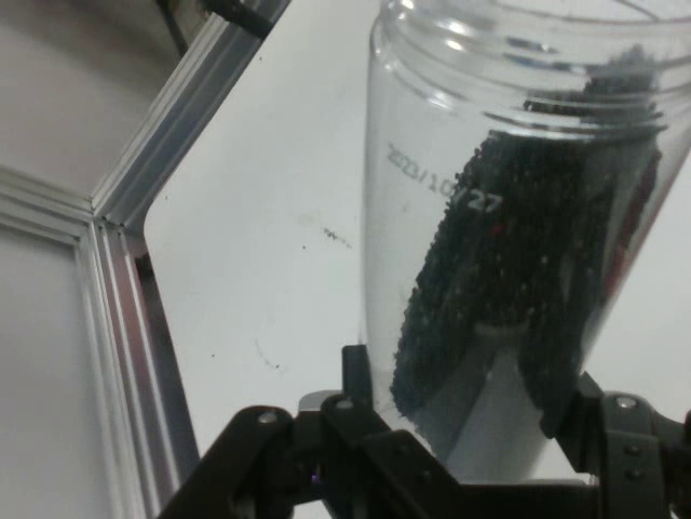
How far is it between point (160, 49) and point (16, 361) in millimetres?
1394

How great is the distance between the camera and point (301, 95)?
614 mm

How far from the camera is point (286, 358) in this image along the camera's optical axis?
1.717ft

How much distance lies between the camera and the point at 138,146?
37.35 inches

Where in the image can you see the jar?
(518, 217)

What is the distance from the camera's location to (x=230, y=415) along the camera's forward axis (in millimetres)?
551

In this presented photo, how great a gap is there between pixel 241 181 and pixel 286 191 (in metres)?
0.080

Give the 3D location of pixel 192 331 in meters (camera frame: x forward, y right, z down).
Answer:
(0.632, -0.147, 0.069)

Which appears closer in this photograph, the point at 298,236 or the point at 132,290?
the point at 298,236

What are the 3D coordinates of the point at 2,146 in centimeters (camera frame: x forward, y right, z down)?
(107.5, -55.9, -18.4)

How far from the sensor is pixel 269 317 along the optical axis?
0.555 meters

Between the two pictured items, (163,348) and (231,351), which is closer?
(231,351)

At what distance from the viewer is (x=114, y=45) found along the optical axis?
1720 mm

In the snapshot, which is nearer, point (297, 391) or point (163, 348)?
point (297, 391)

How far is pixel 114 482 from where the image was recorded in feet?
2.264

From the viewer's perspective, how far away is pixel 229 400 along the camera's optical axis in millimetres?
559

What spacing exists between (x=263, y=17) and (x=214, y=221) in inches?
11.13

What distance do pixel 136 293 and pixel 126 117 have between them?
2.242ft
